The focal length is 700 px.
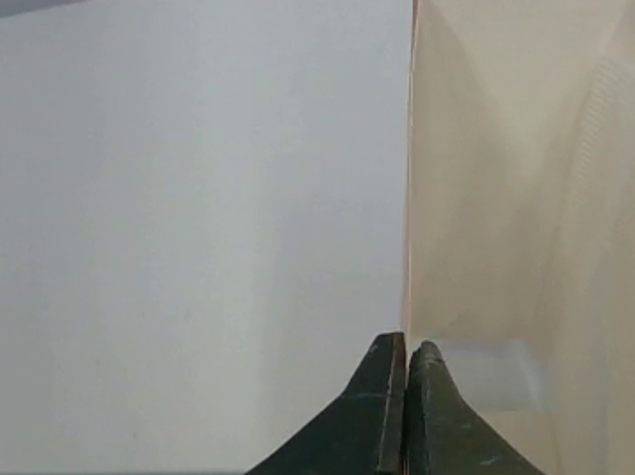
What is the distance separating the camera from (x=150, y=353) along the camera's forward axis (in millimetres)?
289

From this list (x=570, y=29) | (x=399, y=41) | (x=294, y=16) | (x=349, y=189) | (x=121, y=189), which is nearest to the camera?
(x=570, y=29)

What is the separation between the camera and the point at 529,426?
0.23 metres

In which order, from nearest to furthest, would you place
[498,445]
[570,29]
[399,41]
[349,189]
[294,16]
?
[498,445]
[570,29]
[349,189]
[399,41]
[294,16]

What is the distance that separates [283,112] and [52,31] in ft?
0.57

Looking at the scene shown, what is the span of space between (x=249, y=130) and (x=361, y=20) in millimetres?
96

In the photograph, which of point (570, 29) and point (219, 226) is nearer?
point (570, 29)

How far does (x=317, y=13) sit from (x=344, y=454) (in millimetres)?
354

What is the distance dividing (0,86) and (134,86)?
8.2cm

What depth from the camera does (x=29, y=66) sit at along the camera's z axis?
425 millimetres

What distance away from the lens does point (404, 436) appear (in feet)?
0.30

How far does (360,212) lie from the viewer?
31.0 centimetres

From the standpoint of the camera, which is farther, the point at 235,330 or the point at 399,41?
the point at 399,41

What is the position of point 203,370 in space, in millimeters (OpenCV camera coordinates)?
(-44, 53, 278)

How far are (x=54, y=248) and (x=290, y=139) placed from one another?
120 mm

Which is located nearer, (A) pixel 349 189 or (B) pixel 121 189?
(A) pixel 349 189

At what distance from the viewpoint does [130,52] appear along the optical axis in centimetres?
41.4

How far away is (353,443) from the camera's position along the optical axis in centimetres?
8.8

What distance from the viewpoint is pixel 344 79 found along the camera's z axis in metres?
0.37

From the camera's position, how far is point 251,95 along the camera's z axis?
372 millimetres

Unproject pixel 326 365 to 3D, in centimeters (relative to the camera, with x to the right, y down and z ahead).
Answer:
(0.4, 5.0, 26.8)

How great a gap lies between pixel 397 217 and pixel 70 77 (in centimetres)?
21.8

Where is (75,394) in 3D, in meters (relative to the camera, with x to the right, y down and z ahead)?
(-0.095, 0.062, 0.284)
